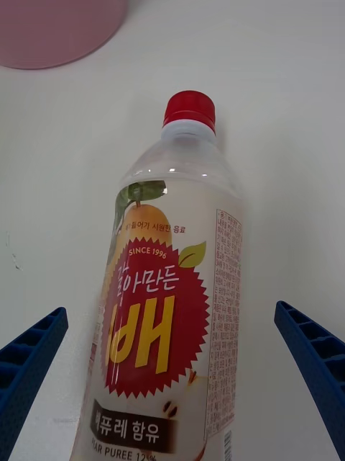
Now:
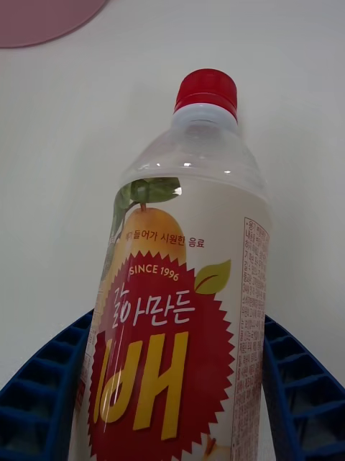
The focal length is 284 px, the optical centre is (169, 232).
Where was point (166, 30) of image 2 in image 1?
[172, 55]
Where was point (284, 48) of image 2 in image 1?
[276, 71]
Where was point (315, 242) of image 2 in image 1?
[298, 240]
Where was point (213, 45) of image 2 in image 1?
[213, 68]
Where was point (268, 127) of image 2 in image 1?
[259, 141]
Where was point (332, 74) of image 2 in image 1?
[317, 94]
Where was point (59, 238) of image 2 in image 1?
[80, 235]
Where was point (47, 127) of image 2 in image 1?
[69, 141]
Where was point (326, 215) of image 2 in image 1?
[308, 216]
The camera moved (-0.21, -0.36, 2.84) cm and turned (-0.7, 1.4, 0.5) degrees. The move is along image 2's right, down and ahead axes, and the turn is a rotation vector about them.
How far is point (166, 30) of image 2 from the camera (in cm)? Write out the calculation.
Match in image 1: (172, 55)
Lens distortion: too large to triangulate
Estimated depth: about 20.0 cm
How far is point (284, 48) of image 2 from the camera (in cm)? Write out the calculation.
Match in image 1: (276, 71)
Lens distortion: small
Corrected for the turn = (276, 71) rotated by (0.7, -1.4, -0.5) degrees = (267, 67)
Disparity in y = 67 - 48 = 19 px
Pixels from centre = 67 - 232 = -165 px
Depth = (focal length * move down - pixels from centre * move ahead) / disparity = (284 * (-0.36) - (-165) * 2.84) / 19 = (-102.24 - (-468.6)) / 19 = 366.36 / 19 = 19.3 cm
